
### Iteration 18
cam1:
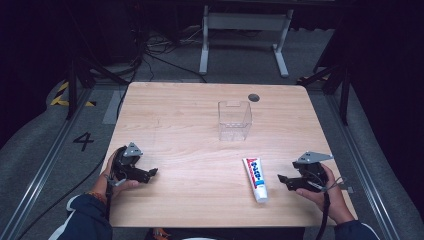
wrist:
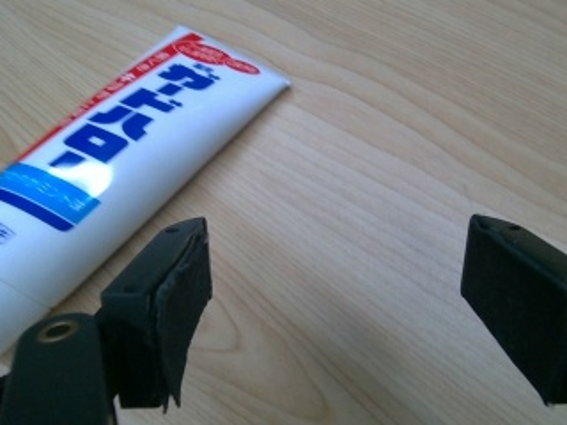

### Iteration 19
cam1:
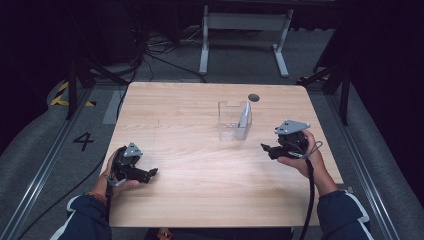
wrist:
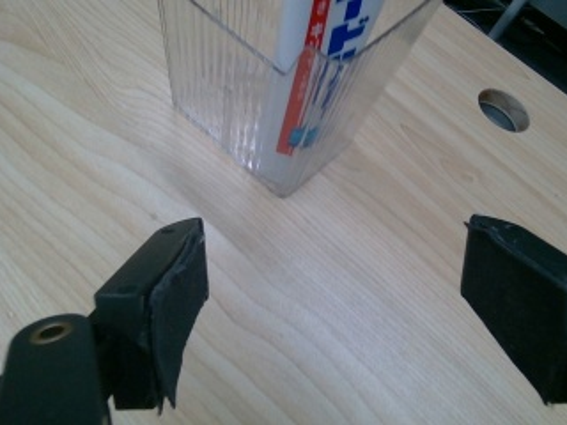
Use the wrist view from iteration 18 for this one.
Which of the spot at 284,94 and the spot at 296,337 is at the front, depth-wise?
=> the spot at 296,337
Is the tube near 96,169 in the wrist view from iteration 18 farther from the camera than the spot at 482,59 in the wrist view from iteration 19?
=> nope
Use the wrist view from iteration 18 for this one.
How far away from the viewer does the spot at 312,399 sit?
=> 127 mm
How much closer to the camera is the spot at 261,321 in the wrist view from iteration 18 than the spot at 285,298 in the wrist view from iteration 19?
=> 65 mm
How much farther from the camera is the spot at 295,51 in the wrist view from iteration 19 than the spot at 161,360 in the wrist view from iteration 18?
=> 90 mm
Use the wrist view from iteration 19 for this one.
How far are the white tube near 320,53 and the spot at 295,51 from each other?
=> 20 mm
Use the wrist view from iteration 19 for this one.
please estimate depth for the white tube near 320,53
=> 140 mm
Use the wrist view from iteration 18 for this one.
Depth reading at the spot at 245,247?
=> 149 mm
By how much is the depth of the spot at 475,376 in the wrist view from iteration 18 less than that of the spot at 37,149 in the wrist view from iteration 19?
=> 86 mm
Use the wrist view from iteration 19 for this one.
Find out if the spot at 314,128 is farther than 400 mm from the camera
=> nope
